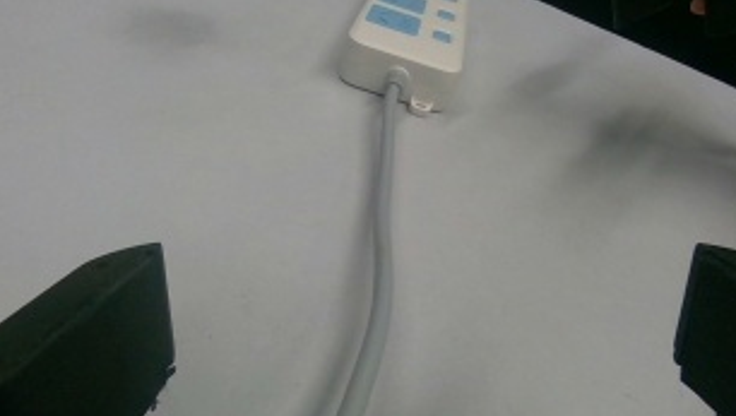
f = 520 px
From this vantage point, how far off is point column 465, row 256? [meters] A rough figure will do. 0.23
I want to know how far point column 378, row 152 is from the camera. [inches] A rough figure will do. 11
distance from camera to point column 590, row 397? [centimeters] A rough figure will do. 19
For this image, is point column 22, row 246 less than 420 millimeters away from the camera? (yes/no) yes
